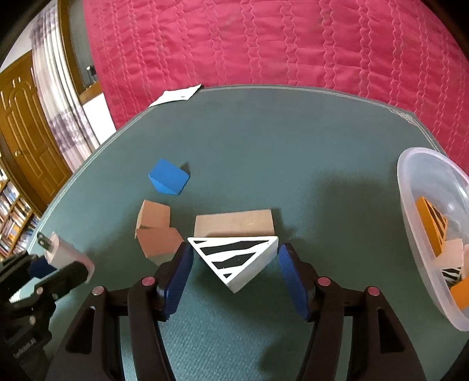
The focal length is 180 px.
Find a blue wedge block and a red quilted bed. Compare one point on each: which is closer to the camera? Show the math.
Blue wedge block: at (170, 177), depth ≈ 18.1 cm
Red quilted bed: at (263, 44), depth ≈ 33.3 cm
Comparison: 18.1 < 33.3
Answer: blue wedge block
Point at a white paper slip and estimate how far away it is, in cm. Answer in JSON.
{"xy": [177, 94], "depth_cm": 44.8}
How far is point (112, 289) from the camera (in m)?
0.117
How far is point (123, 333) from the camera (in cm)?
9.1
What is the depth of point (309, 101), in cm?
30.2
